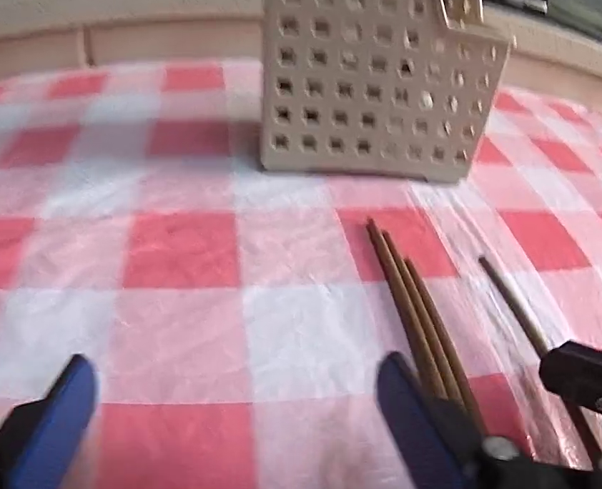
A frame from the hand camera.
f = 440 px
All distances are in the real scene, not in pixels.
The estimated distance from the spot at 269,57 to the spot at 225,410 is 17.6cm.
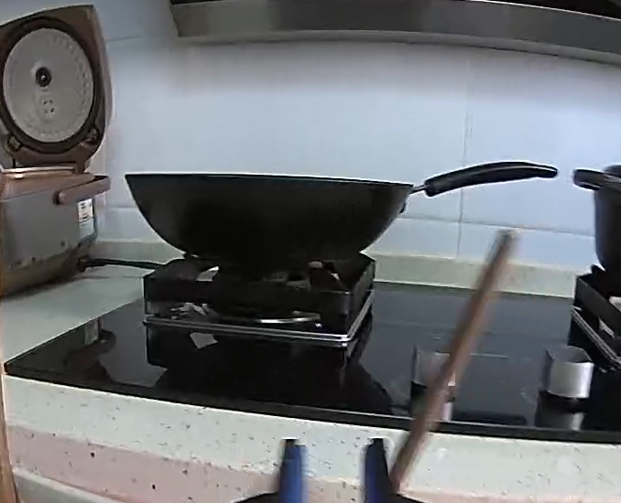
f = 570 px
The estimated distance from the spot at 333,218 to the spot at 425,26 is 39.2cm.
